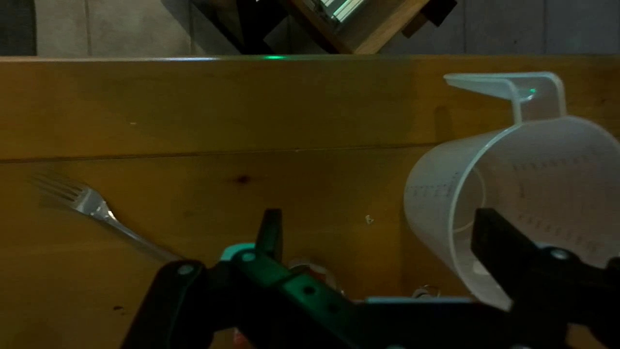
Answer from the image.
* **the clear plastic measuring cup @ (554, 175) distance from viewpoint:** 0.294 m
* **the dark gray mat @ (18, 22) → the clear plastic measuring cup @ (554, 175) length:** 1.393 m
